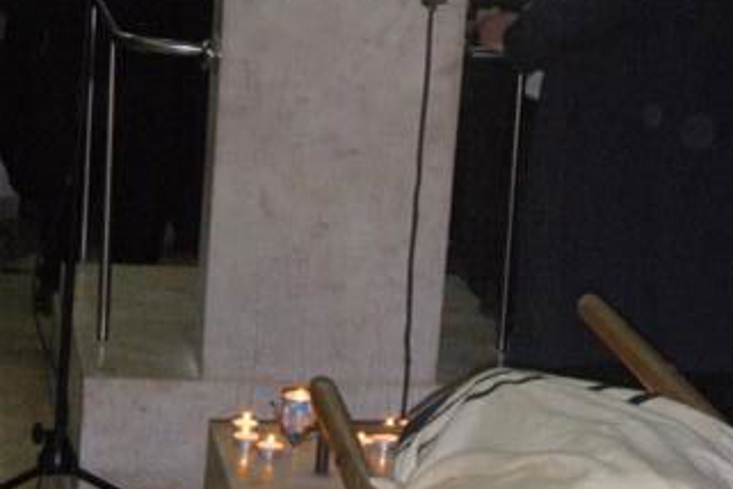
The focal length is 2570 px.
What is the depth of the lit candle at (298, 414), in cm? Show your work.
Edges: (294, 386), (297, 442)
Real size ≈ 10.9 cm
Size in pixels = √((297 − 294)² + (442 − 386)²) = 56 px
Distance = focal length × real size ÷ size in pixels = 2570 × 10.9 ÷ 56 = 500.2 cm
